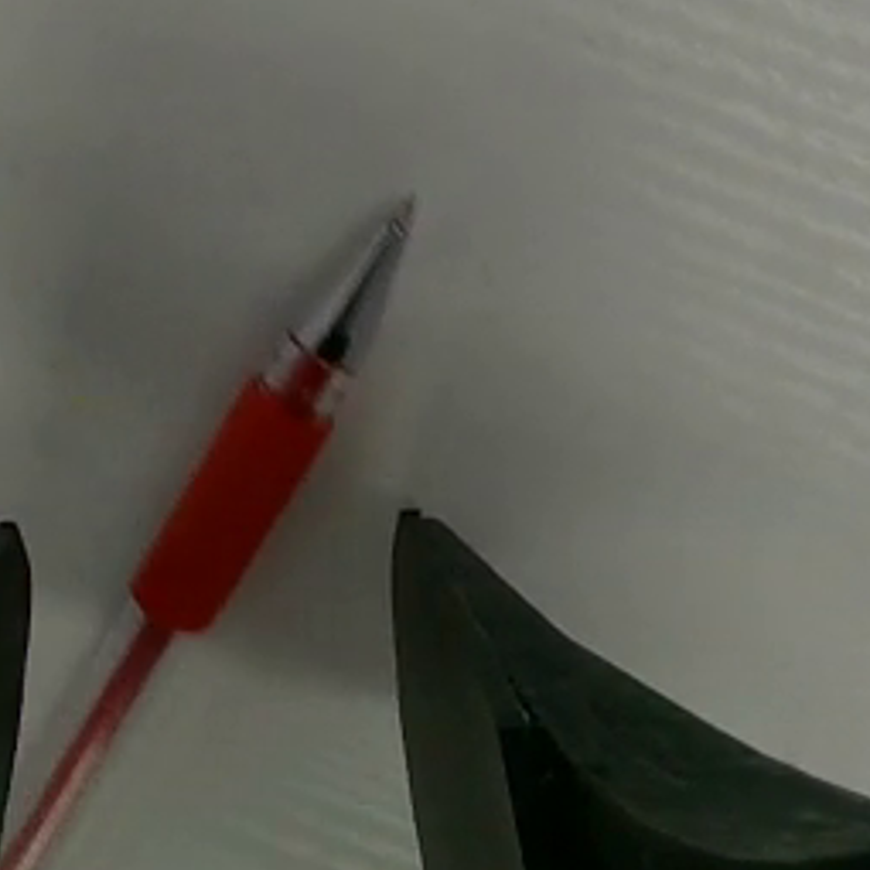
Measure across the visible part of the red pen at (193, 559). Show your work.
Real size ≈ 1.0 cm
Edge pixels: (157, 539), (237, 585)
Apparent size = √((237 − 157)² + (585 − 539)²) = 92 px
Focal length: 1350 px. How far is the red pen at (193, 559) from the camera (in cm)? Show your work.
Depth = focal length × real size / apparent size = 1350 × 1.0 / 92 = 14.7 cm
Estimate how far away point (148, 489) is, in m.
0.155
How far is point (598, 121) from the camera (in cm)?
13.2
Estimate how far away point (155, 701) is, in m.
0.163
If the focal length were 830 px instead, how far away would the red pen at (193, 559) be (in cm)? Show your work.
Depth = focal length × real size / apparent size = 830 × 1.0 / 92 = 9.0 cm
